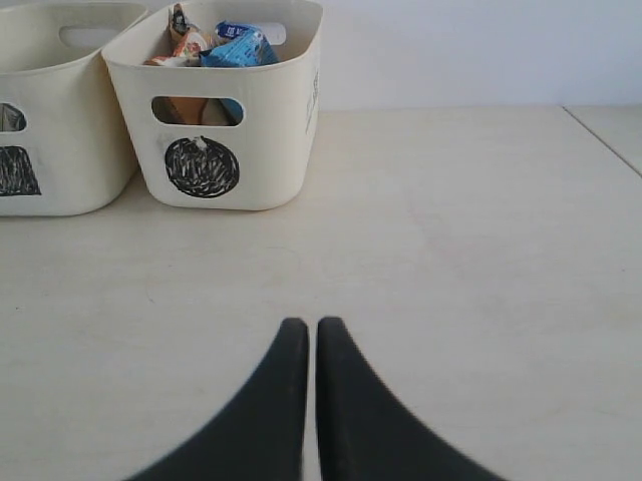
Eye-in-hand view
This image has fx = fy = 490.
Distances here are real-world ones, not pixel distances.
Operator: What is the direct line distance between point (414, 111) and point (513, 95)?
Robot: 0.132 m.
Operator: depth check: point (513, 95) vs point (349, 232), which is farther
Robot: Point (513, 95).
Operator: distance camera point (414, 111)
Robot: 0.674 m.
